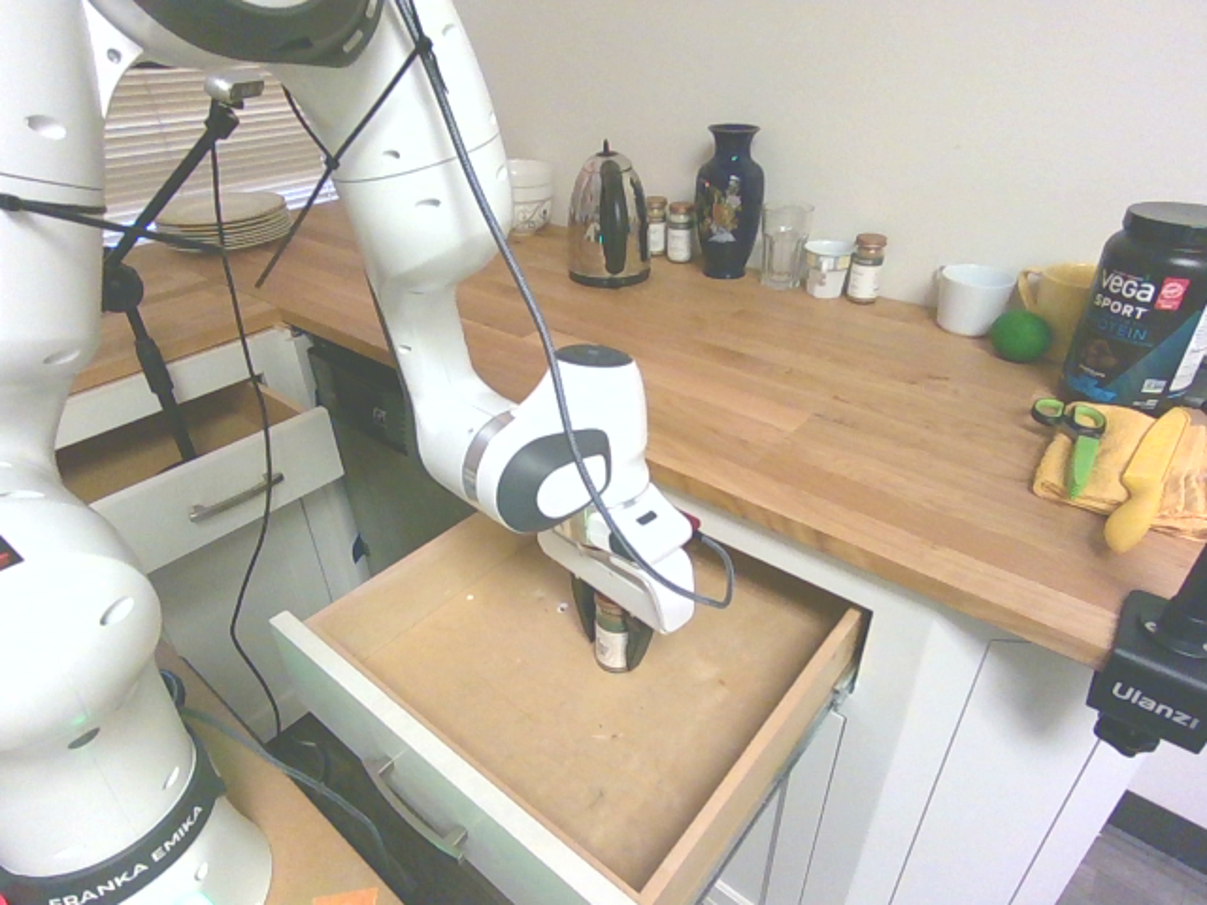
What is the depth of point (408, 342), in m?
0.57
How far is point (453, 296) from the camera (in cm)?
58.1
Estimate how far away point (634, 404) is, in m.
0.63
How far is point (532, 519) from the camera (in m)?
0.57
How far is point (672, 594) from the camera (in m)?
0.66
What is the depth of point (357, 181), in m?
0.43
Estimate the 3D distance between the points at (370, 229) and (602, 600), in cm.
46.3
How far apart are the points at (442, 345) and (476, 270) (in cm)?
12.9
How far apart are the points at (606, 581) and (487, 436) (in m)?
0.22
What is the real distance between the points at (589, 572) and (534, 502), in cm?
19.9
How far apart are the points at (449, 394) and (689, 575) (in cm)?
26.7
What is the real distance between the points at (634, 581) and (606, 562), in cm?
4.1
